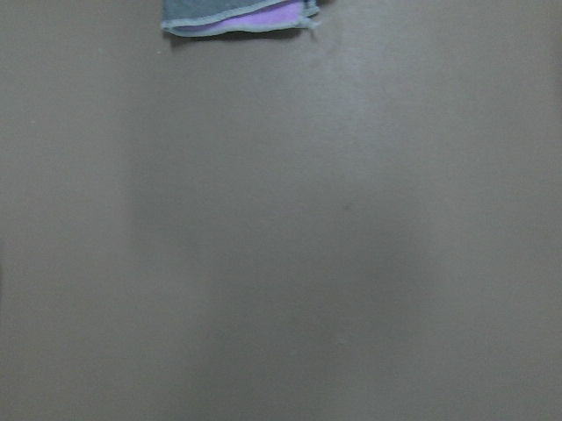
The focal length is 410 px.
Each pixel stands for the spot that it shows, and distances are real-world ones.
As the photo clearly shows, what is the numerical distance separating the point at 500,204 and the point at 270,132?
17.5 centimetres

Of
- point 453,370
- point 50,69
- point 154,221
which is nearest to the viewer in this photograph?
point 453,370

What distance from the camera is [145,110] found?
1.046ft

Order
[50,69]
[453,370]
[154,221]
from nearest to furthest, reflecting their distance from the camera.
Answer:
[453,370], [154,221], [50,69]

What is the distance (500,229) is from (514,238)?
11 millimetres

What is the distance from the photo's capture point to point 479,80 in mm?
306

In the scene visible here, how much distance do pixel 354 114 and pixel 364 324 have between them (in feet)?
0.506

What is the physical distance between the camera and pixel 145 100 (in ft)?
1.050

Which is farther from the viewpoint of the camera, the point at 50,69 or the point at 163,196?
the point at 50,69

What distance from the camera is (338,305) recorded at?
28.7 cm

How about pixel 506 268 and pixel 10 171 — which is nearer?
pixel 506 268

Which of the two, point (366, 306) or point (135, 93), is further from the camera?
point (135, 93)

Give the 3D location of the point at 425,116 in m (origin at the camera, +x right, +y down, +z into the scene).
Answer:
(0.107, -0.070, 0.304)

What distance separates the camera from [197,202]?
0.305m

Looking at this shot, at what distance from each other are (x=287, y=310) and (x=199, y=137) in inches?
5.76

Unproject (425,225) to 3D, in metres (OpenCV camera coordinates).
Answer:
(0.103, 0.012, 0.292)

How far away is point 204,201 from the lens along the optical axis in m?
0.304

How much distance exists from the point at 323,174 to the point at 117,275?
17.0 centimetres

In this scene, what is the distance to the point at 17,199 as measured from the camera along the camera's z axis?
0.313m

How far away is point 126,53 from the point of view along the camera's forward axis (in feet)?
1.075

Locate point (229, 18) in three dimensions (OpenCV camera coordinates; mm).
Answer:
(-41, -150, 318)

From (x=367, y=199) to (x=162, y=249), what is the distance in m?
0.156

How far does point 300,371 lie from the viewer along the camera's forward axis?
0.281 m
